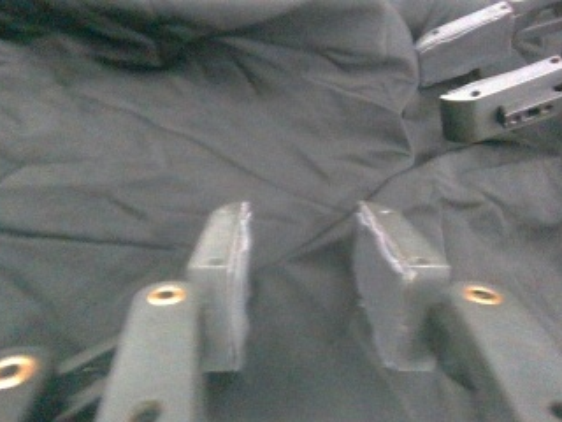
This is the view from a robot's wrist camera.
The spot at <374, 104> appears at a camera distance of seventeen centimetres.
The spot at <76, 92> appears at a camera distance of eleven centimetres.
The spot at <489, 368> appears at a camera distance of five centimetres.
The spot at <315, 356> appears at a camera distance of nine centimetres.
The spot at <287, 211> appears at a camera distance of twelve centimetres.
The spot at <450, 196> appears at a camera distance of seventeen centimetres.
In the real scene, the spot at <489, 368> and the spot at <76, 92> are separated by twelve centimetres, point to point.
